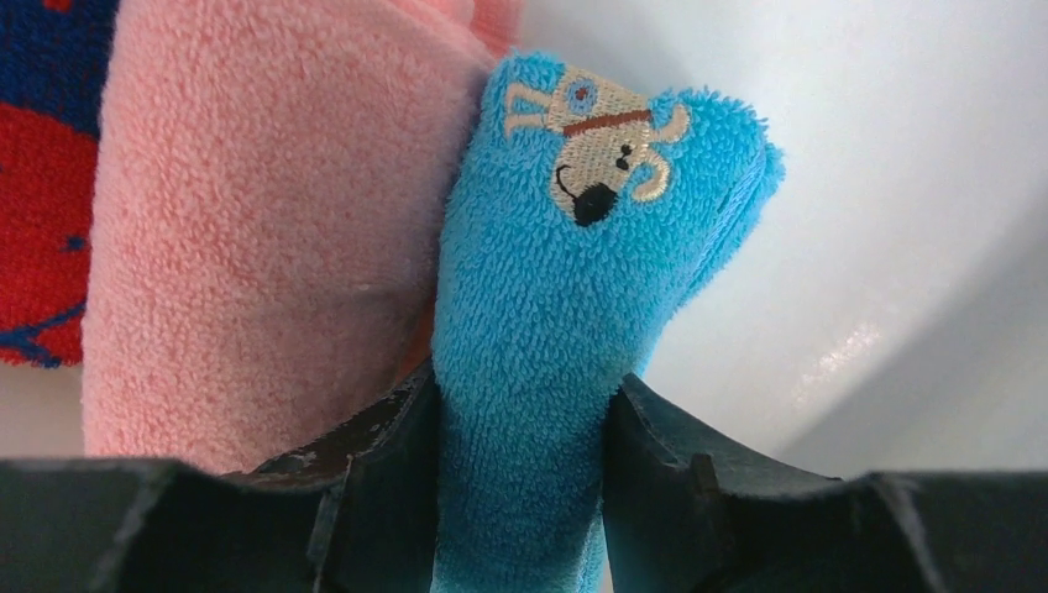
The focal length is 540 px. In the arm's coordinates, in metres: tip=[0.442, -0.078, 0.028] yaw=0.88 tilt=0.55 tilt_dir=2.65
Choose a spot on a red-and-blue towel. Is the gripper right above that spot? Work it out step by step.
Red-and-blue towel: at (42, 185)
Going straight down, the gripper lands at: (522, 357)
Gap right in the picture ≈ -0.095 m
Gap up in the picture ≈ 0.052 m
Picture right, in the arm's axes = (cos(yaw), sin(yaw)) = (cos(0.88), sin(0.88)) = (0.637, 0.771)
Picture up, in the arm's axes = (-sin(yaw), cos(yaw)) = (-0.771, 0.637)
Move = gap right * picture right + gap up * picture up = -0.095 * (0.637, 0.771) + 0.052 * (-0.771, 0.637) = (-0.101, -0.040) m
Target = tip + move = (0.442, -0.078) + (-0.101, -0.040) = (0.341, -0.118) m
Length of the move = sqrt((-0.101)^2 + (-0.040)^2) = 0.109 m
Lined up (within 0.02 m)? 0.109 >= 0.02, so no
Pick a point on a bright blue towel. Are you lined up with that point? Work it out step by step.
Bright blue towel: at (593, 284)
Going straight down, the gripper lands at: (522, 357)
Gap right in the picture ≈ 0.019 m
Gap up in the picture ≈ 0.035 m
Picture right, in the arm's axes = (cos(yaw), sin(yaw)) = (cos(0.88), sin(0.88)) = (0.637, 0.771)
Picture up, in the arm's axes = (-sin(yaw), cos(yaw)) = (-0.771, 0.637)
Move = gap right * picture right + gap up * picture up = 0.019 * (0.637, 0.771) + 0.035 * (-0.771, 0.637) = (-0.015, 0.037) m
Target = tip + move = (0.442, -0.078) + (-0.015, 0.037) = (0.427, -0.041) m
Length of the move = sqrt((-0.015)^2 + 0.037^2) = 0.040 m
Lined up (within 0.02 m)? 0.040 >= 0.02, so no
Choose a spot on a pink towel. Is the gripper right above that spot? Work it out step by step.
Pink towel: at (247, 248)
Going straight down, the gripper lands at: (522, 357)
Gap right in the picture ≈ -0.043 m
Gap up in the picture ≈ 0.043 m
Picture right, in the arm's axes = (cos(yaw), sin(yaw)) = (cos(0.88), sin(0.88)) = (0.637, 0.771)
Picture up, in the arm's axes = (-sin(yaw), cos(yaw)) = (-0.771, 0.637)
Move = gap right * picture right + gap up * picture up = -0.043 * (0.637, 0.771) + 0.043 * (-0.771, 0.637) = (-0.061, -0.006) m
Target = tip + move = (0.442, -0.078) + (-0.061, -0.006) = (0.381, -0.084) m
Length of the move = sqrt((-0.061)^2 + (-0.006)^2) = 0.061 m
Lined up (within 0.02 m)? 0.061 >= 0.02, so no
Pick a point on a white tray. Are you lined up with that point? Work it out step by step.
White tray: at (864, 185)
Going straight down, the gripper lands at: (522, 357)
Gap right in the picture ≈ 0.088 m
Gap up in the picture ≈ 0.048 m
Picture right, in the arm's axes = (cos(yaw), sin(yaw)) = (cos(0.88), sin(0.88)) = (0.637, 0.771)
Picture up, in the arm's axes = (-sin(yaw), cos(yaw)) = (-0.771, 0.637)
Move = gap right * picture right + gap up * picture up = 0.088 * (0.637, 0.771) + 0.048 * (-0.771, 0.637) = (0.019, 0.098) m
Target = tip + move = (0.442, -0.078) + (0.019, 0.098) = (0.461, 0.020) m
Length of the move = sqrt(0.019^2 + 0.098^2) = 0.100 m
Lined up (within 0.02 m)? 0.100 >= 0.02, so no
